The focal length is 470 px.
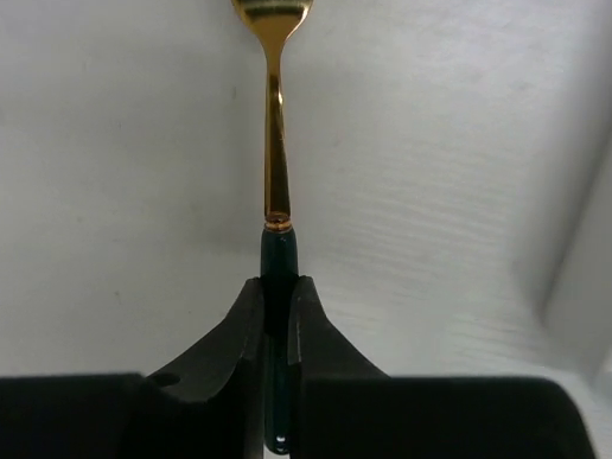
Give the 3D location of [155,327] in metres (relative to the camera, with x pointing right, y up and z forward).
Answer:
(-0.065, -0.042, 0.200)

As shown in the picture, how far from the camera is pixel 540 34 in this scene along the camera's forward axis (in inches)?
6.21

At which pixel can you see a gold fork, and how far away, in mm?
(272, 153), 147 mm

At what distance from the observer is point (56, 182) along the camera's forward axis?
18.4 cm

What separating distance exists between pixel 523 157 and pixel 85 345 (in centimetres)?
19.6

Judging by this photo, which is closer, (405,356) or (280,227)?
(280,227)

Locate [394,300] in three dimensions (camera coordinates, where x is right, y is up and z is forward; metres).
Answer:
(0.035, -0.029, 0.190)

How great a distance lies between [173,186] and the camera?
181 millimetres

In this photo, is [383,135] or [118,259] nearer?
[383,135]

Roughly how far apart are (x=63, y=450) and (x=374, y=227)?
0.157 m

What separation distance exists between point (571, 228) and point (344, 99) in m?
0.097

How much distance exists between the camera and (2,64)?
6.77 inches

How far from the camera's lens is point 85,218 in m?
0.188

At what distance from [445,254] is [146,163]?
0.396 ft

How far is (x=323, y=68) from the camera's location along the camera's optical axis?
16.5cm

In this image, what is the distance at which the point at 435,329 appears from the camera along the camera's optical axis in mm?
192

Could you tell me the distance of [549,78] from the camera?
161 millimetres

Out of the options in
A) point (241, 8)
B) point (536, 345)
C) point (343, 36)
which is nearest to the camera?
point (241, 8)
